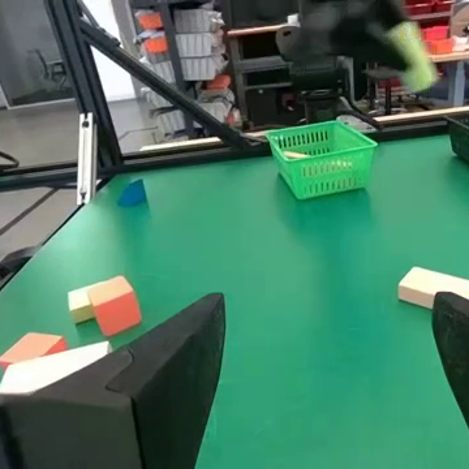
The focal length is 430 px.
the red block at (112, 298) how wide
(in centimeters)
About 3 centimeters
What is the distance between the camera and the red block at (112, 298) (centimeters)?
About 31 centimeters
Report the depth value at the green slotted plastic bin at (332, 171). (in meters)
About 0.49 meters
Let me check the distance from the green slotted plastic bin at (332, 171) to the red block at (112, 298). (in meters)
About 0.28 meters
